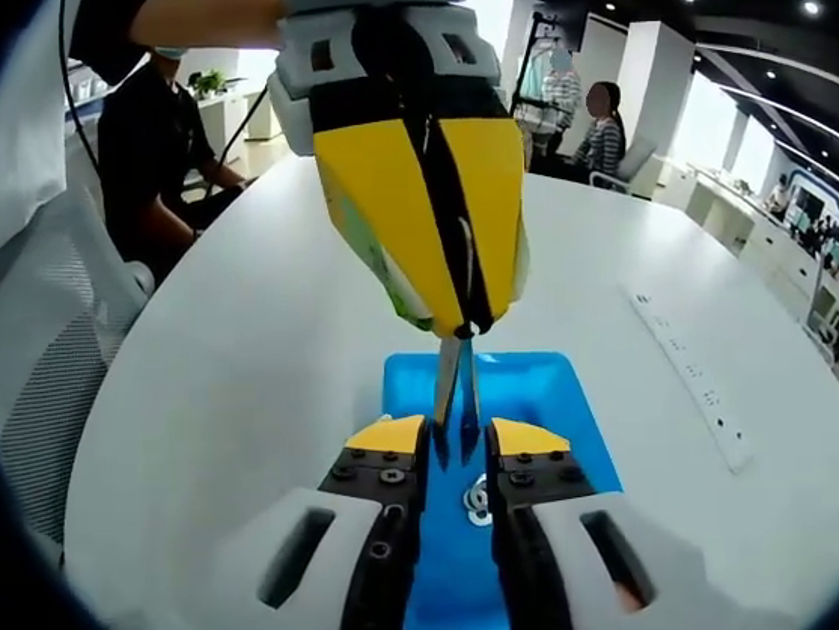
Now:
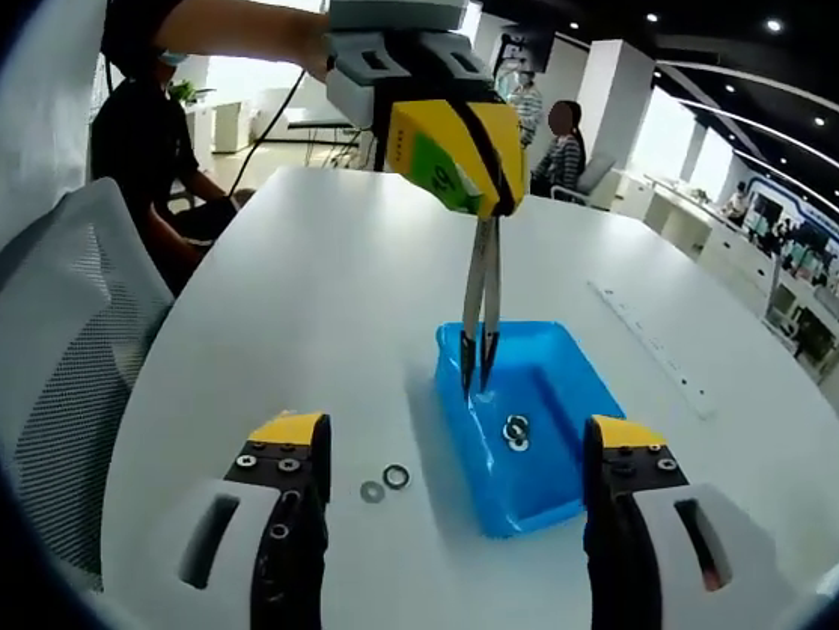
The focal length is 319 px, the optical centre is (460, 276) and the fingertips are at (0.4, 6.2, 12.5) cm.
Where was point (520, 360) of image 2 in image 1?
[510, 399]
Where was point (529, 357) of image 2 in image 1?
[521, 395]
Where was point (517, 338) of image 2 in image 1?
[510, 374]
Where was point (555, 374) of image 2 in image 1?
[549, 412]
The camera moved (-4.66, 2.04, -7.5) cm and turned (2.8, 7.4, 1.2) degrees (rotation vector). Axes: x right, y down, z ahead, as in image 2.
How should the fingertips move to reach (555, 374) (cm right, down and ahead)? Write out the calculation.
Match in image 1: (549, 412)
Lens distortion: too large to triangulate
Estimated depth ≈ 27.9 cm
Right of the camera ≈ 8.9 cm
Down from the camera ≈ 9.1 cm
From the fingertips = (right, down, depth) - fingertips = (8.9, 9.1, 27.9) - (0.4, 6.2, 12.5) = (8.5, 2.9, 15.4) cm
Would closing now pinch that exact spot? no
